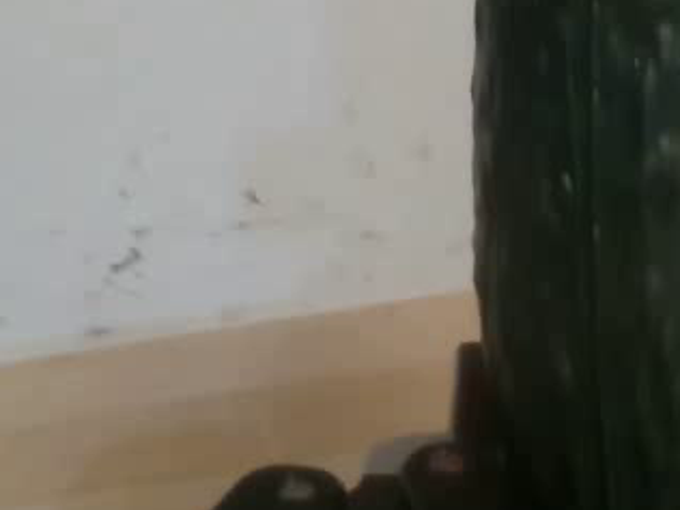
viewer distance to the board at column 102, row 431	38cm
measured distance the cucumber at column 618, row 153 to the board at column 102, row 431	28cm
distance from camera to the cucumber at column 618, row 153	13cm
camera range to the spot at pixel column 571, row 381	14cm
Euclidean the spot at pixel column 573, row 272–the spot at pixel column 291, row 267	30cm
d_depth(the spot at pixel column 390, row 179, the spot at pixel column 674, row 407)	30cm
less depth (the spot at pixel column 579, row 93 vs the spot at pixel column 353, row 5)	the spot at pixel column 579, row 93
